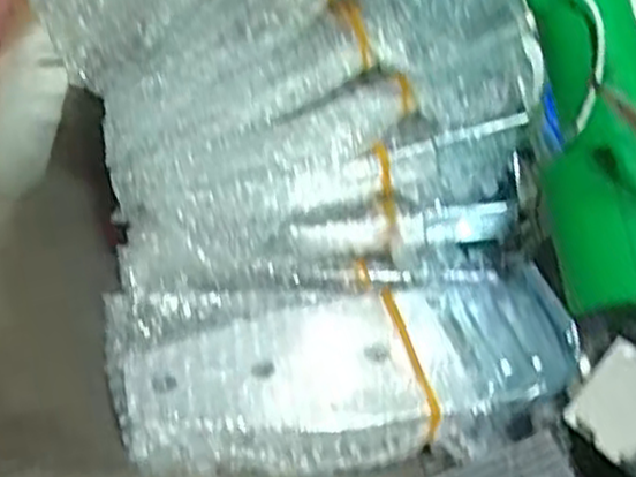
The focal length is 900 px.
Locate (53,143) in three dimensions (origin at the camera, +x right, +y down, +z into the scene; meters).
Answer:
(-0.137, -0.049, 0.456)

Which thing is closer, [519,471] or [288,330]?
[519,471]

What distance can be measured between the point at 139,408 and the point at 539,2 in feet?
0.663

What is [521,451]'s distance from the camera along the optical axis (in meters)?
0.292

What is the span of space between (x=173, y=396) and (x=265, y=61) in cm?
12.1

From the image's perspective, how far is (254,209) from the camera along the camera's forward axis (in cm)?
34.6

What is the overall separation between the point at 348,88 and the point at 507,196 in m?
0.079

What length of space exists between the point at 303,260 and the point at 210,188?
4.8 cm

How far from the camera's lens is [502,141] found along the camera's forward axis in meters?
0.344

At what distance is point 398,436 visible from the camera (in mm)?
305

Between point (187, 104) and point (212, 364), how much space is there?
95 millimetres

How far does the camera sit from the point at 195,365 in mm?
316

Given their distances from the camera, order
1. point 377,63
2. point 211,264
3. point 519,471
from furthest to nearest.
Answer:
point 211,264, point 377,63, point 519,471

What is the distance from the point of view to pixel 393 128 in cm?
34.2

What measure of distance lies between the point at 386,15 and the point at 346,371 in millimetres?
124

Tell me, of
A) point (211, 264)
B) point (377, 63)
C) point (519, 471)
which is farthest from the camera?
point (211, 264)

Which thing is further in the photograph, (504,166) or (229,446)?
(504,166)

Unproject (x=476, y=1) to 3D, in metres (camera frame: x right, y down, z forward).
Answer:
(0.053, -0.080, 0.304)

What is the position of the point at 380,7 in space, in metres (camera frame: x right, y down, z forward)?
(0.022, -0.080, 0.311)

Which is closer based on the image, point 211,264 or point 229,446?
point 229,446

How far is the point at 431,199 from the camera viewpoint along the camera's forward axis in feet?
1.154

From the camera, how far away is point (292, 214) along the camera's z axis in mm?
347

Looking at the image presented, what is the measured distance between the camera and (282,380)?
31.6cm
